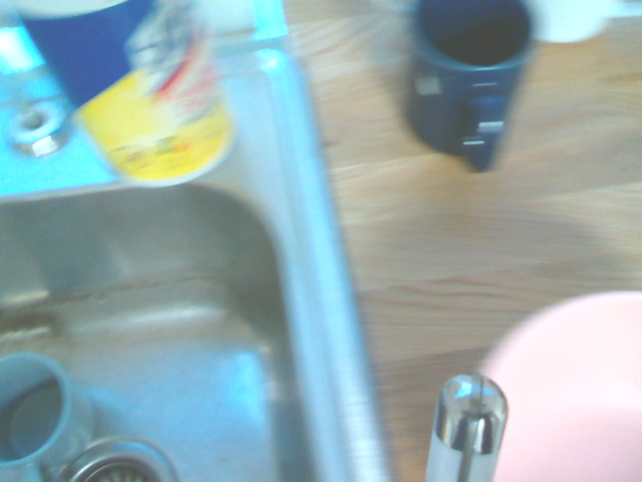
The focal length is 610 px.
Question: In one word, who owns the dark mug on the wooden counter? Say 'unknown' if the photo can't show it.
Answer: Unknown

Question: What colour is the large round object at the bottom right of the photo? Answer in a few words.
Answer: Pale pink

Question: distance the surface at (95, 231) and the surface at (57, 452)
Tell me briefly.
Answer: Somewhere around 182mm.

Question: How far is the pink bowl at (577, 393) located from the sink at (312, 302)? Tell me briefly.
Answer: Roughly 164mm.

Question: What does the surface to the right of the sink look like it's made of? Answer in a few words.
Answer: Wood, with visible grain

Question: Checking: how far is the surface at (57, 452) from my camera right now? Tell me briefly.
Answer: 499mm from the camera.

Question: How far away does the surface at (543, 182) sit from the point where this was shot? Tell me briefly.
Answer: That's 435mm.

